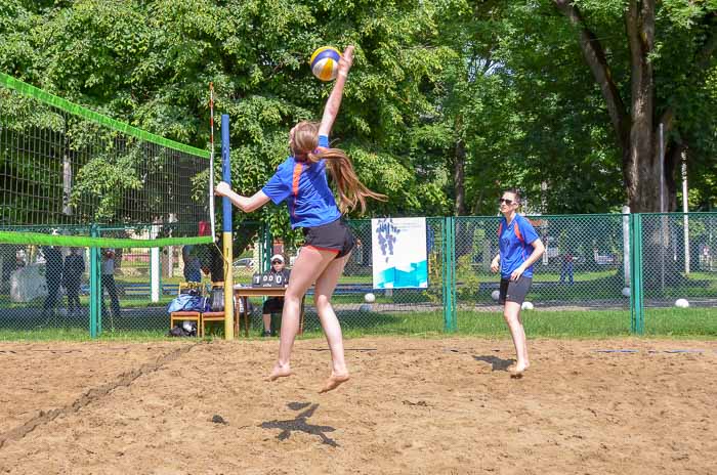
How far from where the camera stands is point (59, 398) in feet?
24.5

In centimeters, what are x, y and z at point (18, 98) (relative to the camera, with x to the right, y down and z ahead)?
(-352, -144, 830)

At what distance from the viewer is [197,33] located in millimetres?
12906

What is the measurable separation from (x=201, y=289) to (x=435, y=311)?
4170mm

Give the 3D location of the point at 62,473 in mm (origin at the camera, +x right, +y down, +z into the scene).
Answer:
(-1851, 1479, 5016)

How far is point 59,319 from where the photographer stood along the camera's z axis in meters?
15.4

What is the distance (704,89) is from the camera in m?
21.4

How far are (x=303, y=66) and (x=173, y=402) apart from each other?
8096mm

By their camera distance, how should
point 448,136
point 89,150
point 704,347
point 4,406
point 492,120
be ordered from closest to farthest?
point 4,406 → point 704,347 → point 89,150 → point 492,120 → point 448,136

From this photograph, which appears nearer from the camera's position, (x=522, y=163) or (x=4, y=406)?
(x=4, y=406)

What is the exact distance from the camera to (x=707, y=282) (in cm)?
1469

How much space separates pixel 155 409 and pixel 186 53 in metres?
7.48

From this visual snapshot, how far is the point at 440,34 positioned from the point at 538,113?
4535mm

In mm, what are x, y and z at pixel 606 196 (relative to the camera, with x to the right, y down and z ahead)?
(9777, -1633, 31516)

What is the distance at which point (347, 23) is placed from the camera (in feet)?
43.9

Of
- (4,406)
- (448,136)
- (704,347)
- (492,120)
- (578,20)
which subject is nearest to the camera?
(4,406)

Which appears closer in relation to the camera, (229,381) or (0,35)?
(229,381)

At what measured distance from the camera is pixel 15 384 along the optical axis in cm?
826

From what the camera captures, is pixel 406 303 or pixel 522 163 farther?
pixel 522 163

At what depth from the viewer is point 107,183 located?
11.4m

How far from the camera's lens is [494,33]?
23328mm

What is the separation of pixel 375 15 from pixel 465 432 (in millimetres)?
9138

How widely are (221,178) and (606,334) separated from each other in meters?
6.65
